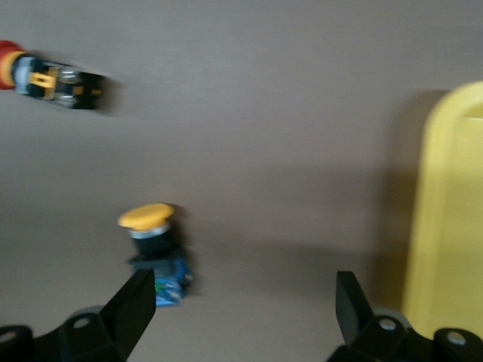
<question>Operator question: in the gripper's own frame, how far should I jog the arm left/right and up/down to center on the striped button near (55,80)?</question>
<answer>Left by 147 mm, up by 111 mm</answer>
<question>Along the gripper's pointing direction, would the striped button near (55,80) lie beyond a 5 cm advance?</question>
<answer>Yep</answer>
